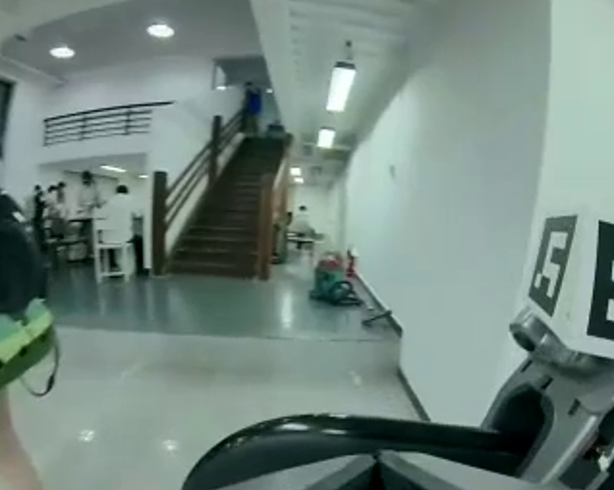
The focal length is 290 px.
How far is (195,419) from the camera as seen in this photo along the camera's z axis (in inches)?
56.73

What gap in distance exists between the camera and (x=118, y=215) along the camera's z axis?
138.48 inches

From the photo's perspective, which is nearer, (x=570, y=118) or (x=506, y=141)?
(x=570, y=118)

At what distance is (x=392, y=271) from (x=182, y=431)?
1.942m

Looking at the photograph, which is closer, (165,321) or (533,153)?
(533,153)

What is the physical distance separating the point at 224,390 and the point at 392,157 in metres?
2.519

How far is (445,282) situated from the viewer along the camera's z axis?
1.452 m

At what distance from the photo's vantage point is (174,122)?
162.93 inches

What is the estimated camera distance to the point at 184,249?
13.871 feet

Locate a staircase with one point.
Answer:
[223,199]

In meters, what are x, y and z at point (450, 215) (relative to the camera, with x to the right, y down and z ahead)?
(0.776, -0.190, 1.497)

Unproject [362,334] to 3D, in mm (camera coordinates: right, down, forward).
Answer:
(398, 663, 2067)

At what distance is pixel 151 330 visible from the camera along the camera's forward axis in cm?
198.8

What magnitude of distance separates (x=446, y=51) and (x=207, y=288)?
3.077 meters

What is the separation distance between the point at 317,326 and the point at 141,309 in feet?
5.051

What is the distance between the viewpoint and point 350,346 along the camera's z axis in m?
1.936

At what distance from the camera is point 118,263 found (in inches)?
144.23

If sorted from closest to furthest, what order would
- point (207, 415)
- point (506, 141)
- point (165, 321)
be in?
point (506, 141) → point (207, 415) → point (165, 321)
